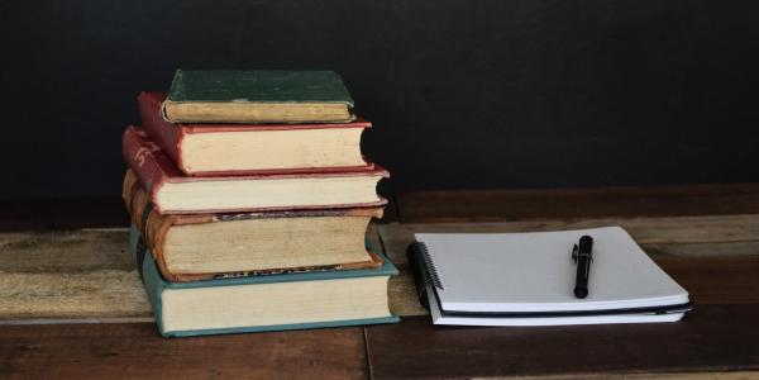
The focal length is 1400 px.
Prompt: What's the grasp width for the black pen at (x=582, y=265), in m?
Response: 0.013

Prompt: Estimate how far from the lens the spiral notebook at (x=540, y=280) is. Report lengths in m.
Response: 0.946

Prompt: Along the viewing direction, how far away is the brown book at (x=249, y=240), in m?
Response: 0.886

